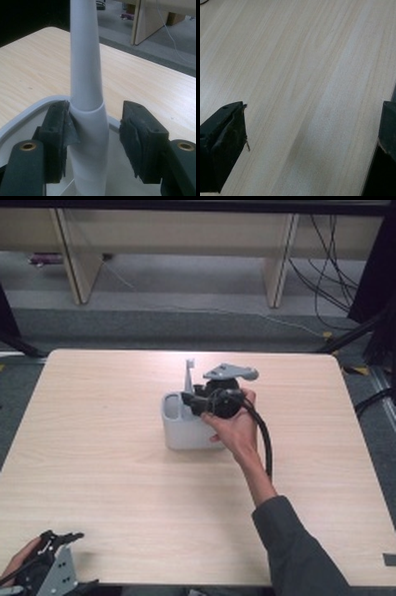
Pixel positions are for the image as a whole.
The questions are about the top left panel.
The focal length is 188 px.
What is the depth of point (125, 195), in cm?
18.2
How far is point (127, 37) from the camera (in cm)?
202.9
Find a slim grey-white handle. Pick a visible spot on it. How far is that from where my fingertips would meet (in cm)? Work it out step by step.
Where the fingertips would meet: at (92, 114), depth ≈ 11.2 cm
Slim grey-white handle: at (85, 86), depth ≈ 8.5 cm
Ahead = object depth − fingertip depth = 8.5 − 11.2 = -2.7 cm
Right of the fingertips ≈ -0.5 cm
Down from the fingertips ≈ -1.4 cm
Straight-line distance = √(ahead² + right² + down²) = √((-2.7)² + (-0.5)² + (-1.4)²) = 3.1 cm
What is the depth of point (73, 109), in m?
0.09
